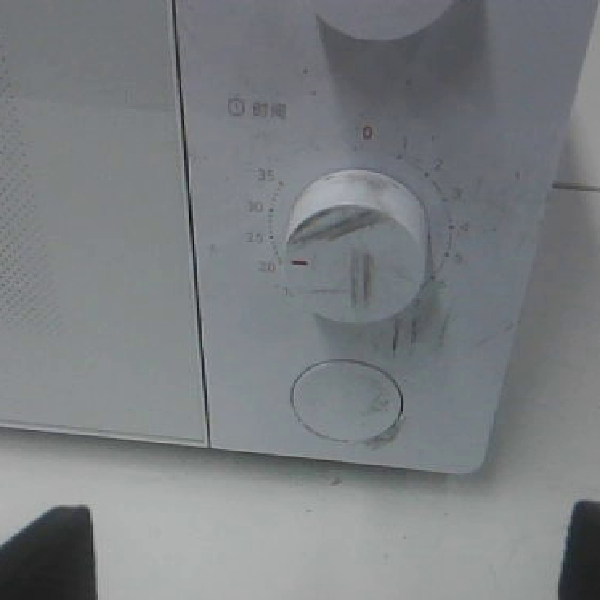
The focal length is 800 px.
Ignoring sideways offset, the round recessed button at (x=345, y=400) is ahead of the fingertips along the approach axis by 0.130 meters.
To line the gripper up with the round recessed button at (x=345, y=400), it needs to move 0.008 meters to the right.
